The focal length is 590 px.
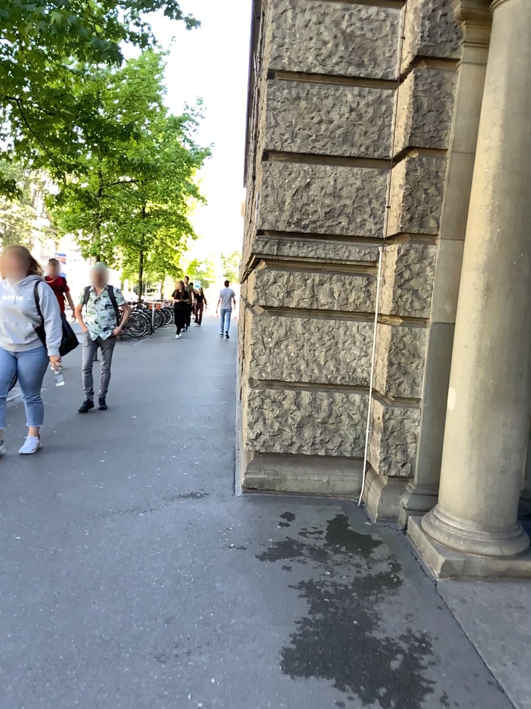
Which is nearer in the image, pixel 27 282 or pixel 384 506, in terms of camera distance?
pixel 384 506

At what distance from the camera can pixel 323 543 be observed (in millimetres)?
3375

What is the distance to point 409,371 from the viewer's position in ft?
12.1

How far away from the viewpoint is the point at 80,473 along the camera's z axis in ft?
13.9

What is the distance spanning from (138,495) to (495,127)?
304 centimetres

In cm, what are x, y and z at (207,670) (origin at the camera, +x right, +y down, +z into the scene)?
(-22, 119, 220)

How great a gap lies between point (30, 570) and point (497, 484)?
2.37m

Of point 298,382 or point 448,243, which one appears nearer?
point 448,243

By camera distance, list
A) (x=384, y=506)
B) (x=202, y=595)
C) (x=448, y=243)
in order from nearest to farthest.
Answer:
1. (x=202, y=595)
2. (x=448, y=243)
3. (x=384, y=506)

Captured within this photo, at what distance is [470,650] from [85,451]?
3.32 meters

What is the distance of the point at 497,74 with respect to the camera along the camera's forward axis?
3.03m

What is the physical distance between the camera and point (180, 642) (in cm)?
236

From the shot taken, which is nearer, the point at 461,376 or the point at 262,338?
the point at 461,376

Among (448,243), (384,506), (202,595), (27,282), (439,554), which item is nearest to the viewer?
(202,595)

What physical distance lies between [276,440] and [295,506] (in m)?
0.48

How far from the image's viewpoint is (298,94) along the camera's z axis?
12.6 ft

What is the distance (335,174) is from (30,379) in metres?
2.80

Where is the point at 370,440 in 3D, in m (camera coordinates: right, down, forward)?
(0.70, 0.59, 3.95)

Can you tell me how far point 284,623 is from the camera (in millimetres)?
2553

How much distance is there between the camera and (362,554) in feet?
10.7

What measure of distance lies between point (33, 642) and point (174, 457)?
2.51m

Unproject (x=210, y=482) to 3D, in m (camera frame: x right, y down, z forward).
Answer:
(-0.41, 0.94, 4.27)

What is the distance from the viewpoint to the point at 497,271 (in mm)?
2945
